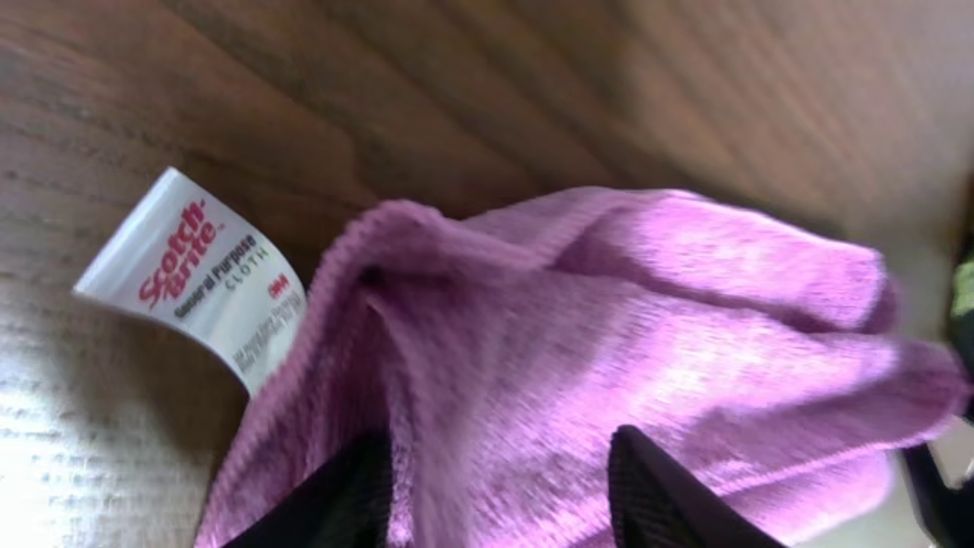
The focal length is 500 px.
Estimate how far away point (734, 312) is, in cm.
15.7
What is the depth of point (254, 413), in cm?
8.9
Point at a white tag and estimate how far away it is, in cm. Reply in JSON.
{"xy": [187, 268], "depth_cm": 8.1}
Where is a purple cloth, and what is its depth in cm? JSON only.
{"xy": [553, 320], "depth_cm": 12.0}
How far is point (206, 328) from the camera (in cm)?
8.6
